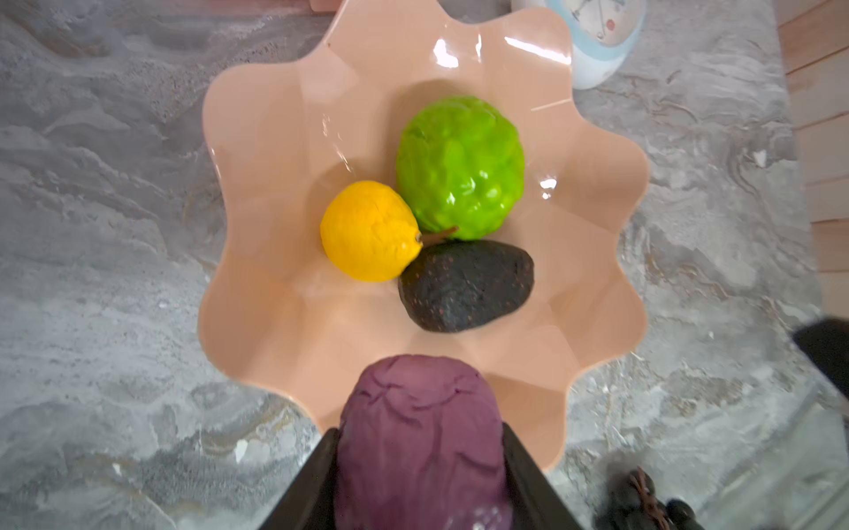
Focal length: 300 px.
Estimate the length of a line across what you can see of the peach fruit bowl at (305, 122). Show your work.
Actual size ≈ 23.1 cm
Edge pixels: (228, 228), (618, 236)
Apparent size = √((618 − 228)² + (236 − 228)²) = 390 px
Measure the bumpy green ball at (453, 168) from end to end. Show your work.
Actual size ≈ 6.8 cm
Edge pixels: (396, 168), (523, 168)
Apparent size = 523 − 396 = 127 px
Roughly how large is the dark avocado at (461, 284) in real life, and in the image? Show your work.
Actual size ≈ 8.3 cm
Edge pixels: (401, 298), (533, 268)
Apparent size = √((533 − 401)² + (298 − 268)²) = 135 px
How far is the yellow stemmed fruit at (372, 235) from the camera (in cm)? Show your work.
Actual size ≈ 5.2 cm
Edge pixels: (333, 199), (406, 266)
Apparent size = √((406 − 333)² + (266 − 199)²) = 99 px
Distance from the camera = focal length × actual size / apparent size = 300 × 5.2 / 99 = 15.8 cm
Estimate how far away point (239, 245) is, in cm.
13.9
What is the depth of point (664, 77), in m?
0.284
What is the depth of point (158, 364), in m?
0.173
